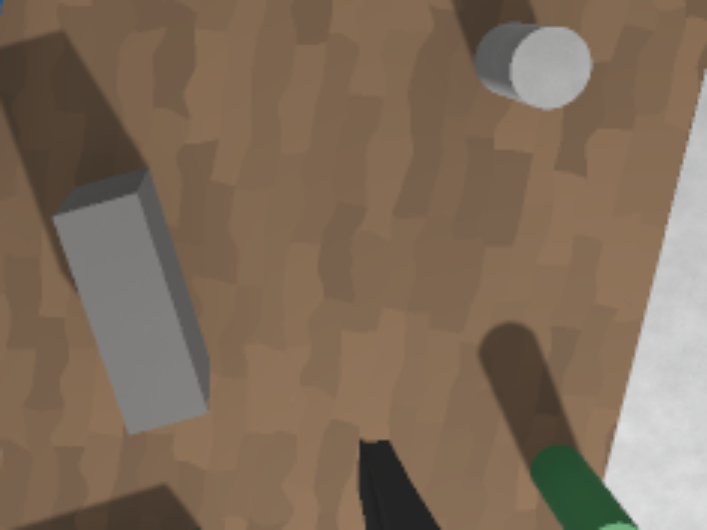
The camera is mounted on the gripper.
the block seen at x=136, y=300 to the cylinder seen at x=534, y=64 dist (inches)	9.0
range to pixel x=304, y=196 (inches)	17.8
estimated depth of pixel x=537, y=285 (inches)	19.4
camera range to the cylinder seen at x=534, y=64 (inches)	15.3
